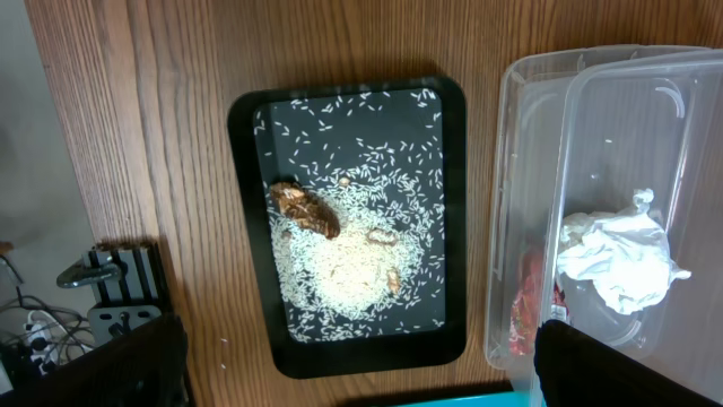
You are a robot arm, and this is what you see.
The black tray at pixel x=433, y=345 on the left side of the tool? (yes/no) No
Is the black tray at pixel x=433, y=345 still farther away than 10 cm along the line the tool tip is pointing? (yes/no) Yes
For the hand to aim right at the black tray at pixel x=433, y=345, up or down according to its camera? down
